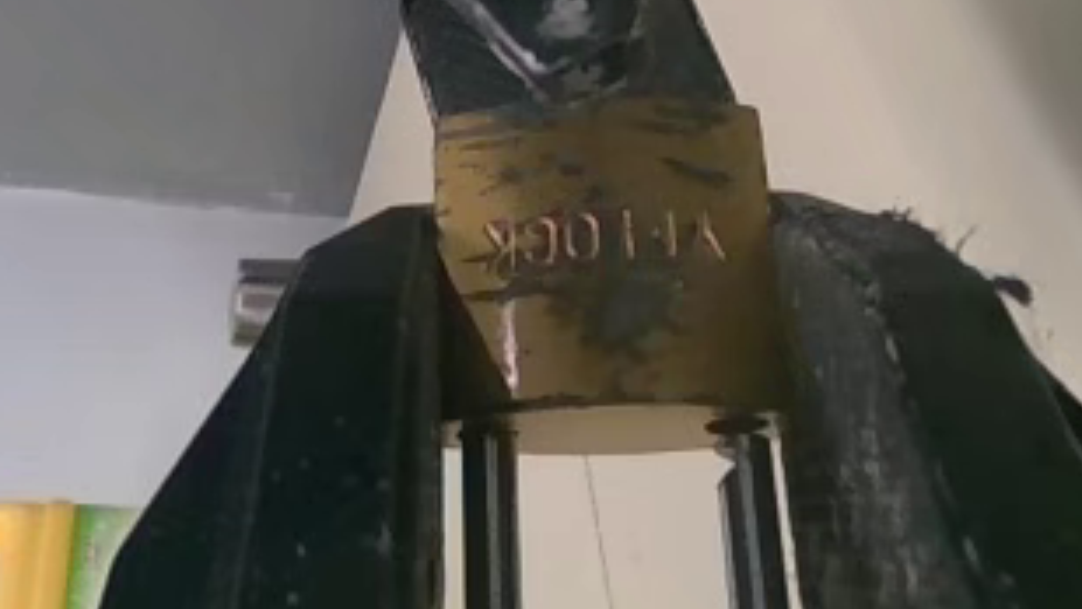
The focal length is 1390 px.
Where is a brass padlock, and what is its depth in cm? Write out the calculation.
Location: (607, 264)
Edges: (441, 265), (763, 248)
Span in pixels = √((763 - 441)² + (265 - 248)²) = 322 px
True span ≈ 2.1 cm
Depth = focal length · true span / span in pixels = 1390 · 2.1 / 322 = 9.1 cm
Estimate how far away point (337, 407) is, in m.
0.072
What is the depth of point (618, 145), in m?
0.090
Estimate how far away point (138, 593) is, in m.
0.064
